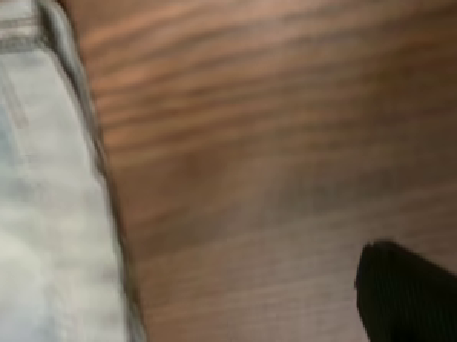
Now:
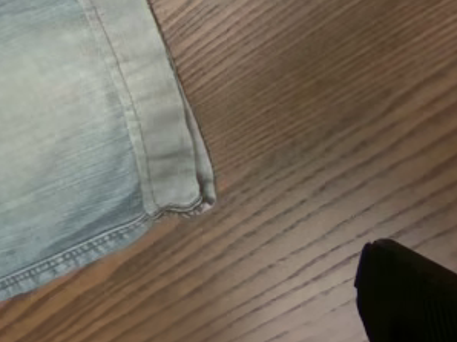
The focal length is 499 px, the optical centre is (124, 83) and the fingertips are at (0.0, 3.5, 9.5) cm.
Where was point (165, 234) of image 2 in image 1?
out of view
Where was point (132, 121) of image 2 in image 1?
[67, 332]
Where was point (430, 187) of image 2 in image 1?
out of view
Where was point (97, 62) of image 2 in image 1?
[38, 251]
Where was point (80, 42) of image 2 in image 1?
[21, 222]
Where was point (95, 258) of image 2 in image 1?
out of view
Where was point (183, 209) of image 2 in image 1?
out of view
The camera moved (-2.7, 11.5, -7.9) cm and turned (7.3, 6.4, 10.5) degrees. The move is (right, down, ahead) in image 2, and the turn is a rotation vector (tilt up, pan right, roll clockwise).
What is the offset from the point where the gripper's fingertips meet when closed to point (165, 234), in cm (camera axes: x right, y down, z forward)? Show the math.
In image 1: out of view, so can't triangulate
Estimated depth ≈ 28.0 cm
Right of the camera = (x − centre x) × depth / focal length = (165 − 124) × 28.0 / 499 = 2.3 cm
Down from the camera = (y − centre y) × depth / focal length = (234 − 83) × 28.0 / 499 = 8.5 cm
Offset = (right, down, depth) − fingertips = (2.3, 8.5, 28.0) − (0.0, 3.5, 9.5) = (2.3, 5.0, 18.5) cm
Between the fingers? no
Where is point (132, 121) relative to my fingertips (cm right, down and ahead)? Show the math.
In image 1: (67, 332)
Lens distortion: small
With the camera's turn undone = (67, 332) rotated by (-7.3, -6.4, -10.5) degrees = (60, 434)
Shift in y = 434 − 121 = 313 px
Pixels from centre = 434 − 83 = 351 px
Depth = (focal length × move down − pixels from centre × move ahead) / shift = (499 × 11.5 − 351 × (-7.9)) / 313 = (5738.5 − (-2772.9)) / 313 = 8511.4 / 313 = 27.2 cm
Right of the camera = (x − centre x) × depth / focal length = (132 − 124) × 27.2 / 499 = 0.4 cm
Down from the camera = (y − centre y) × depth / focal length = (121 − 83) × 27.2 / 499 = 2.1 cm
Offset = (right, down, depth) − fingertips = (0.4, 2.1, 27.2) − (0.0, 3.5, 9.5) = (0.4, -1.4, 17.7) cm
Between the fingers? no
